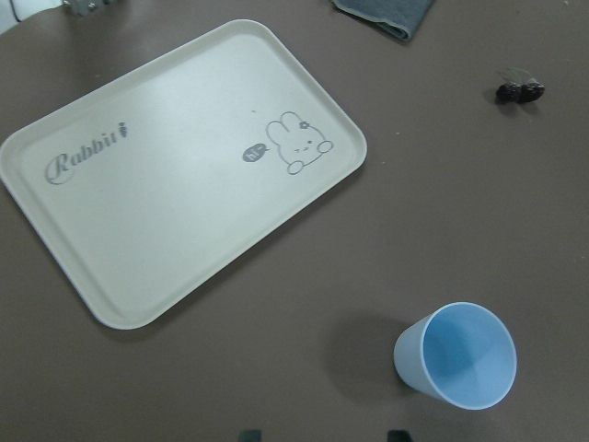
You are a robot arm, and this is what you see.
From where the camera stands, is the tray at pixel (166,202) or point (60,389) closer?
point (60,389)

